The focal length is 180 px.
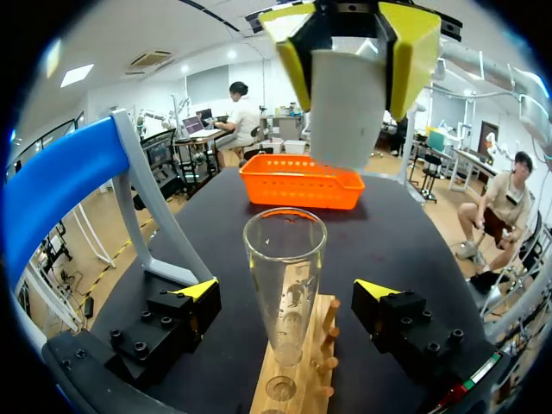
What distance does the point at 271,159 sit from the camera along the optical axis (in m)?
0.515

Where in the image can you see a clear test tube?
[285,276]

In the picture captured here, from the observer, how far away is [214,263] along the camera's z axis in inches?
11.69

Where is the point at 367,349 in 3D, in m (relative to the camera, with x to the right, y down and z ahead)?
(0.105, 0.170, 0.168)

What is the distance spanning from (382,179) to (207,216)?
591mm

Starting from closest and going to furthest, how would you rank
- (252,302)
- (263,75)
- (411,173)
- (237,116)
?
(252,302), (237,116), (411,173), (263,75)

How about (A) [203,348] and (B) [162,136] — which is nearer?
(A) [203,348]

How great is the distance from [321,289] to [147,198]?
0.857 feet

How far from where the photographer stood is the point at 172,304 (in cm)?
6.0

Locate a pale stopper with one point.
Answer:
[348,108]

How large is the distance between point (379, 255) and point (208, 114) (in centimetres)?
590.4

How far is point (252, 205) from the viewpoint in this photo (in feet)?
1.475

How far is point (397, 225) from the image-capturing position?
377 mm

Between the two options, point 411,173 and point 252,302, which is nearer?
point 252,302

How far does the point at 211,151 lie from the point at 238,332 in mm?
2600

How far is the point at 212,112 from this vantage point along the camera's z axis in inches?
184.99

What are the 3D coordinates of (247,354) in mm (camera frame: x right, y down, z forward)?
(-46, 169, 172)

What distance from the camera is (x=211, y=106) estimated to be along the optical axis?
4593 millimetres

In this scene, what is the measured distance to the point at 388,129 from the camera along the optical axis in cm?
378.3
